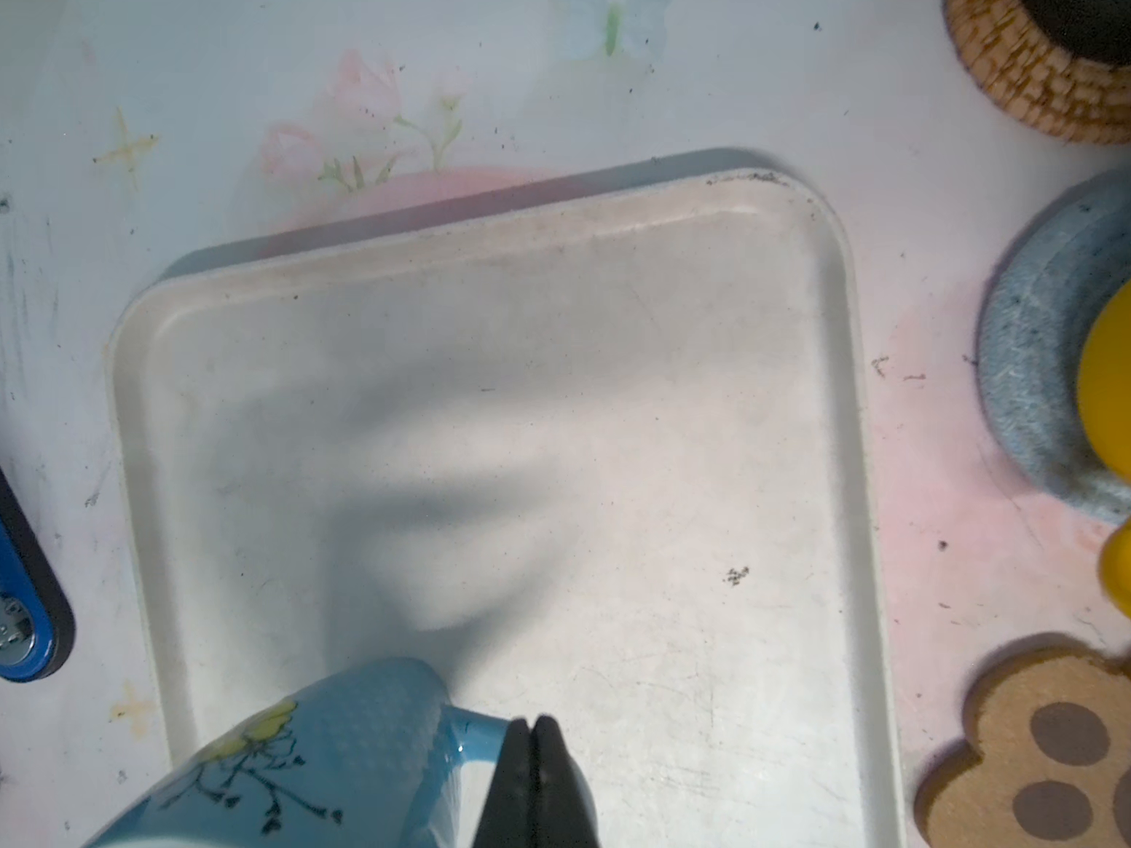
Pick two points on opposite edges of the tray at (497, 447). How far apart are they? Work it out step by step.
Real size ~ 27.8 cm
Edge pixels: (138, 574), (868, 505)
Apparent size = sqrt((868 - 138)**2 + (574 - 505)**2) = 733 px
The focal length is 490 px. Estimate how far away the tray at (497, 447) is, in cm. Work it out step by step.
Distance from the camera = focal length * real size / apparent size = 490 * 27.8 / 733 = 18.6 cm
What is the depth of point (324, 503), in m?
0.194
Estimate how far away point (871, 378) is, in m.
0.173
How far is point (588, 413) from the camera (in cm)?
18.1
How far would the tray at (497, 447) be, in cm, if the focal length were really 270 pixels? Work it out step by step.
Distance from the camera = focal length * real size / apparent size = 270 * 27.8 / 733 = 10.2 cm
